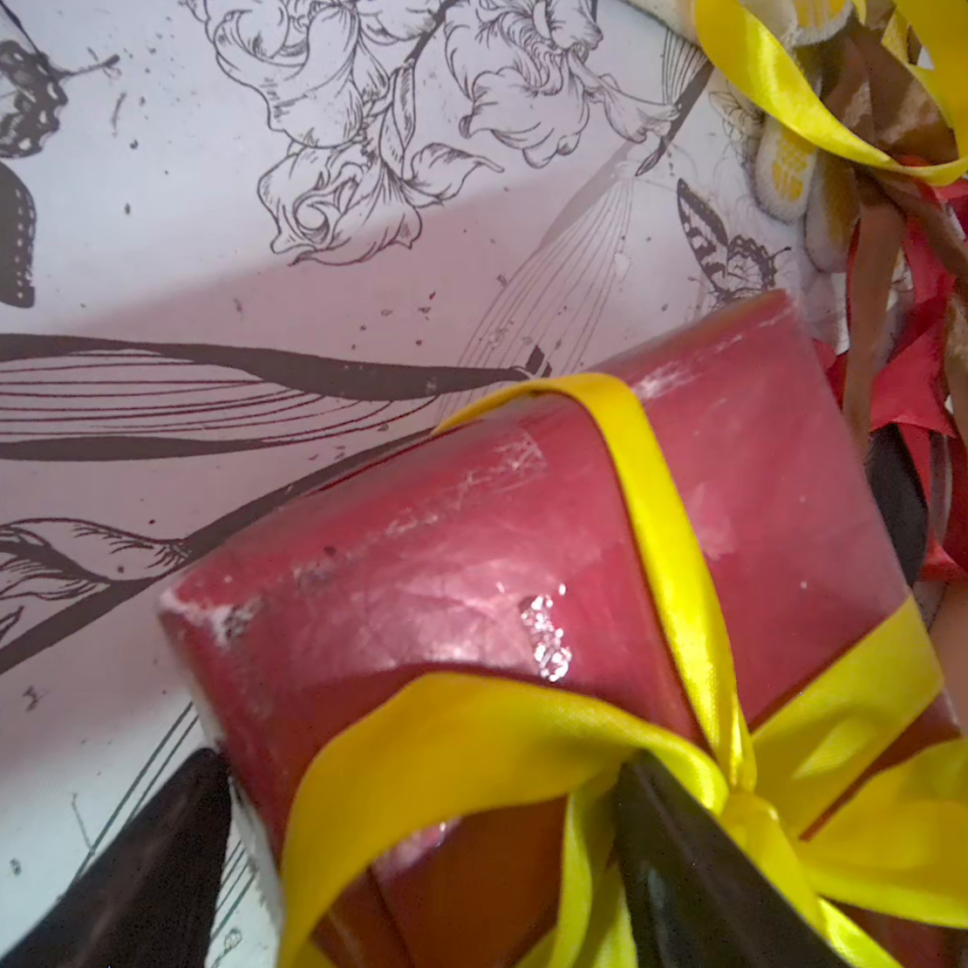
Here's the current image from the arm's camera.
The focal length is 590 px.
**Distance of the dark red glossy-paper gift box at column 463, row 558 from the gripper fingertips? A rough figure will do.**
Around 4 cm.

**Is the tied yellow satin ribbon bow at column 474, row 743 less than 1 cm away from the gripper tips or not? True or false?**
False.

